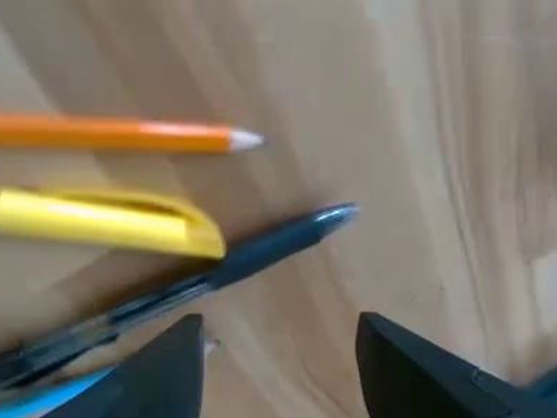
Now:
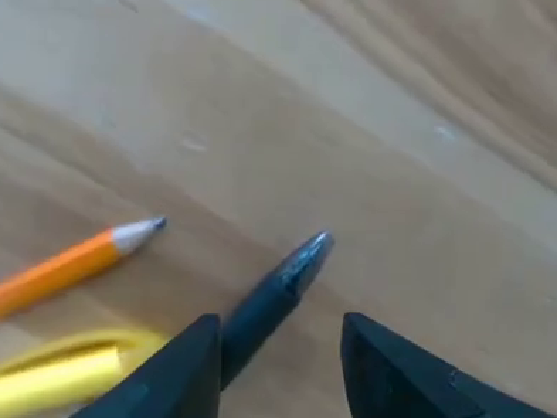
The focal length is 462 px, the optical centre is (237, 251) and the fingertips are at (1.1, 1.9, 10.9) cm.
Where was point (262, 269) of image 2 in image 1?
[299, 206]
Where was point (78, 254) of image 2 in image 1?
[193, 131]
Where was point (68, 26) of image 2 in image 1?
out of view
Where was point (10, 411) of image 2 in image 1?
[71, 235]
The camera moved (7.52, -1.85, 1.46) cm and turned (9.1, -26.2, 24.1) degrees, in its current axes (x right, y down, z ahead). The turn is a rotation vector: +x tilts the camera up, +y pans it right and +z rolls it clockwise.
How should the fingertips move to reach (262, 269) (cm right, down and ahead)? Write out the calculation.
Same point in image 1: (299, 206)
Lens distortion: small
Without the rotation = (299, 206) rotated by (-9.1, 26.2, -24.1) degrees = (524, 202)
Shift in x = 524 − 262 = 262 px
Pixels from centre = 524 − 237 = 287 px
Depth = (focal length × move right − pixels from centre × move ahead) / shift = (462 × 7.52 − 287 × 1.46) / 262 = (3474.24 − 419.02) / 262 = 3055.22 / 262 = 11.7 cm
Right of the camera = (x − centre x) × depth / focal length = (262 − 237) × 11.7 / 462 = 0.6 cm
Down from the camera = (y − centre y) × depth / focal length = (269 − 251) × 11.7 / 462 = 0.5 cm
From the fingertips = (right, down, depth) − fingertips = (0.6, 0.5, 11.7) − (1.1, 1.9, 10.9) = (-0.5, -1.4, 0.8) cm
Between the fingers? maybe
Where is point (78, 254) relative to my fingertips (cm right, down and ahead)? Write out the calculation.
Same point in image 1: (193, 131)
Lens distortion: small
Without the rotation = (193, 131) rotated by (-9.1, 26.2, -24.1) degrees = (372, 186)
Shift in x = 372 − 78 = 294 px
Pixels from centre = 372 − 237 = 135 px
Depth = (focal length × move right − pixels from centre × move ahead) / shift = (462 × 7.52 − 135 × 1.46) / 294 = (3474.24 − 197.1) / 294 = 3277.14 / 294 = 11.1 cm
Right of the camera = (x − centre x) × depth / focal length = (78 − 237) × 11.1 / 462 = -3.8 cm
Down from the camera = (y − centre y) × depth / focal length = (254 − 251) × 11.1 / 462 = 0.1 cm
From the fingertips = (right, down, depth) − fingertips = (-3.8, 0.1, 11.1) − (1.1, 1.9, 10.9) = (-4.9, -1.8, 0.2) cm
Between the fingers? maybe
